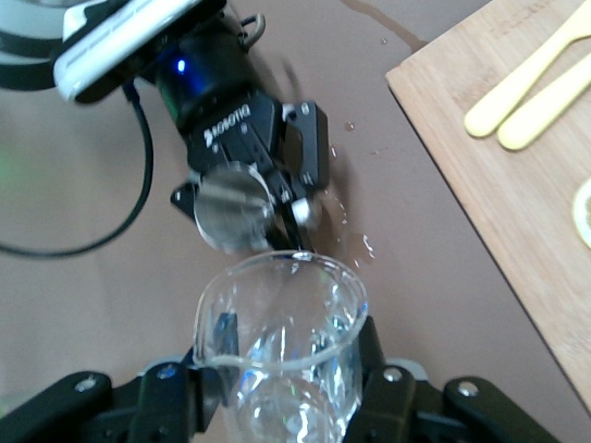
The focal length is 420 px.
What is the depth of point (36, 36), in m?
0.248
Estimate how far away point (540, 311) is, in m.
0.271
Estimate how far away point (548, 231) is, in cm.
27.7
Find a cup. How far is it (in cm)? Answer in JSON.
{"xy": [282, 316], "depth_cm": 16.1}
